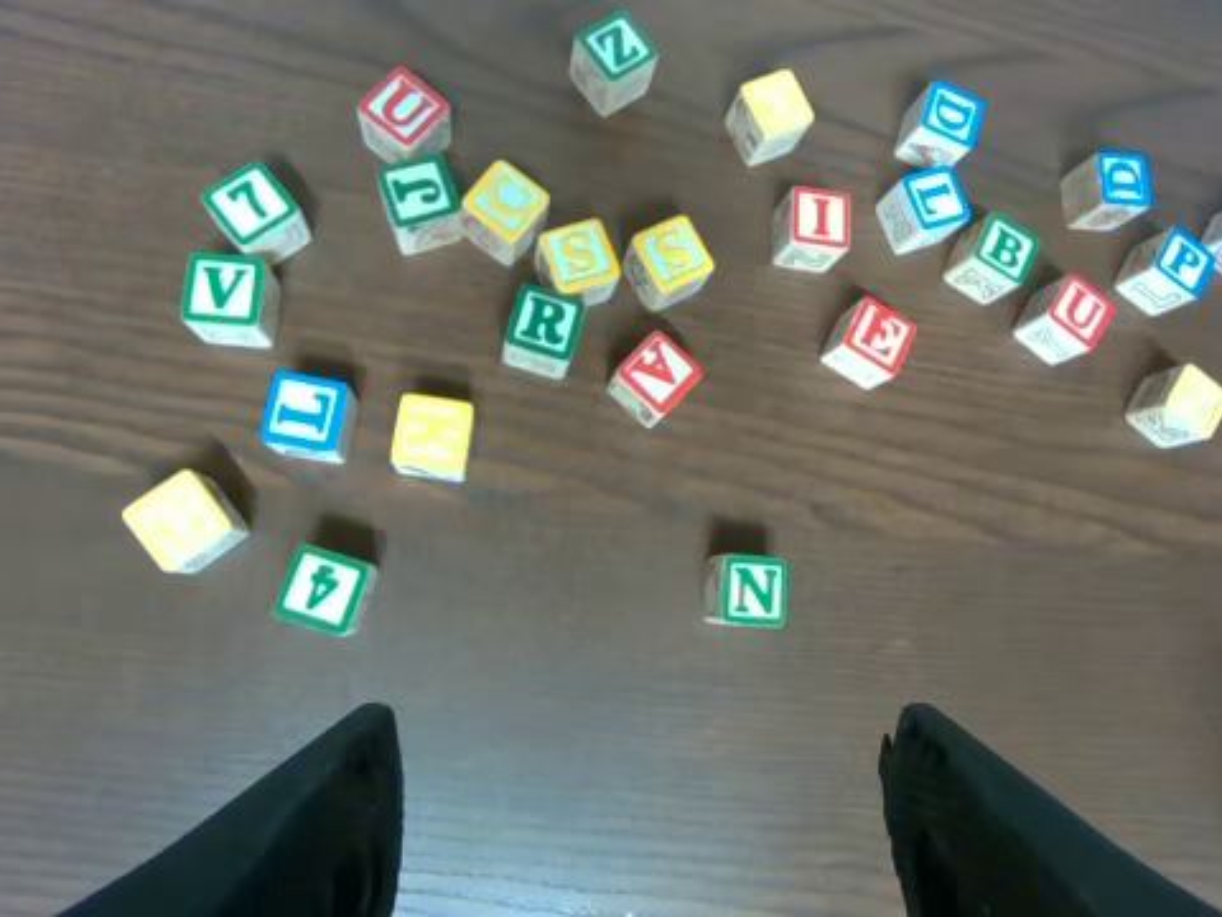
Of the red-faced cube at (871, 340) or the yellow cube at (436, 419), which one would someone be wrong to call the one on the right in this photo?
the yellow cube

Suppose someone pokes the red-faced cube at (871, 340) so it slides left in the picture; does it go away from the centre or toward the centre of the frame?
toward the centre

